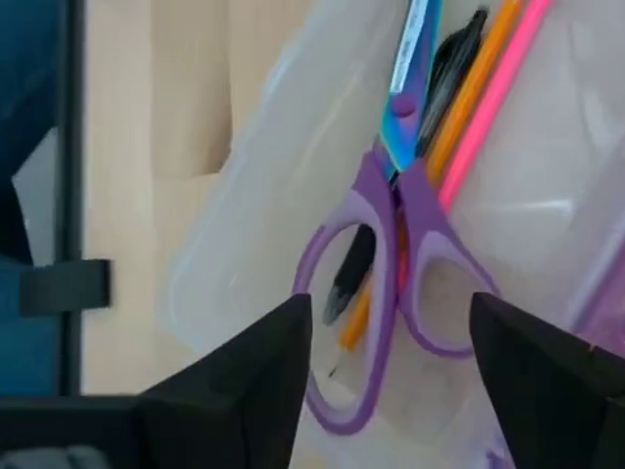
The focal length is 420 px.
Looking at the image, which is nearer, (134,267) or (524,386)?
(524,386)

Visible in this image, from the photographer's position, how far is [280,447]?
0.078 m

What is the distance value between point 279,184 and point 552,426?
0.153 m

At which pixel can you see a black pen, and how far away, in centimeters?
[453,59], 16.4 centimeters

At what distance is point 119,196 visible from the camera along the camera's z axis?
0.757 ft

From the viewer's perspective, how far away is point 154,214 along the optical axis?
0.728 feet

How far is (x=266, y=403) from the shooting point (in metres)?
0.069

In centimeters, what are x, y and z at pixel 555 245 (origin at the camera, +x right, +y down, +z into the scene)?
(9.1, 0.4, 15.0)

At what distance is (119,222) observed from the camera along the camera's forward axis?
229 millimetres

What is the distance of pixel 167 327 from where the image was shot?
0.698ft

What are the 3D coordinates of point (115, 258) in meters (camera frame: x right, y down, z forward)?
(-0.102, 0.013, 0.228)

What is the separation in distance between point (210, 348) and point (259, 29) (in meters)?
0.157

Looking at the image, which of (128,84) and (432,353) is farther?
(128,84)

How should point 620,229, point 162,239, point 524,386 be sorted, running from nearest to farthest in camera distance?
1. point 524,386
2. point 620,229
3. point 162,239

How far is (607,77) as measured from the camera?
5.89 inches

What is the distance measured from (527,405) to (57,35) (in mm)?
305

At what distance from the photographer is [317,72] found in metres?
0.197

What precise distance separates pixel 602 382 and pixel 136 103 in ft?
0.787
